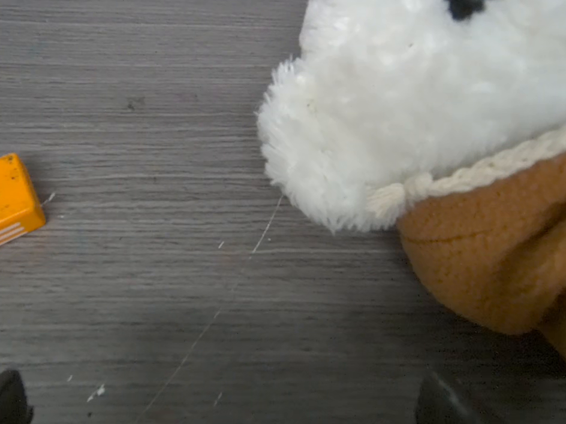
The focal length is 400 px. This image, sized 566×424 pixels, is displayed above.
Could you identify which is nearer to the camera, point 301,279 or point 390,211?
point 390,211

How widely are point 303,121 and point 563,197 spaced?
0.249 ft

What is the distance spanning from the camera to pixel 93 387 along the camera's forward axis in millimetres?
130

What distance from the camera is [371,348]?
15.1 cm

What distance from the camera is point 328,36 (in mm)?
138

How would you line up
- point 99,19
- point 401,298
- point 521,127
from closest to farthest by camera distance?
point 521,127 < point 401,298 < point 99,19

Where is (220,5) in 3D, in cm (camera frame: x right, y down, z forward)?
(-3.9, -11.9, 23.2)

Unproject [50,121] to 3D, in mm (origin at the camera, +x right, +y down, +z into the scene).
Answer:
(-110, -40, 175)

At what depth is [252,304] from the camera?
0.15m

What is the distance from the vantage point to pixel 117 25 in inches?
8.34

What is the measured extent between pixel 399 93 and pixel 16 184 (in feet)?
0.47

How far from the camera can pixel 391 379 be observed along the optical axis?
148mm

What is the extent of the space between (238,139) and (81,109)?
0.08 meters

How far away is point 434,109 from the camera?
0.12 meters

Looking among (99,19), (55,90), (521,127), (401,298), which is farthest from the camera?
(99,19)

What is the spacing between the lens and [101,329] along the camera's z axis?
13.8cm

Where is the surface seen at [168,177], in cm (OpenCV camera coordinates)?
(-5.1, -1.4, 16.9)

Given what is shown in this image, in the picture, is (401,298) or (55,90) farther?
(55,90)

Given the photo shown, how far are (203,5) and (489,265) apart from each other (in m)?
0.20

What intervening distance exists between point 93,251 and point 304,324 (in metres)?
0.08

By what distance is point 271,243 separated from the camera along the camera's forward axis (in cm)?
16.3

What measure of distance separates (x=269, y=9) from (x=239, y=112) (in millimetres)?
83

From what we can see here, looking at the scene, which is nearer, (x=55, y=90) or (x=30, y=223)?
(x=30, y=223)
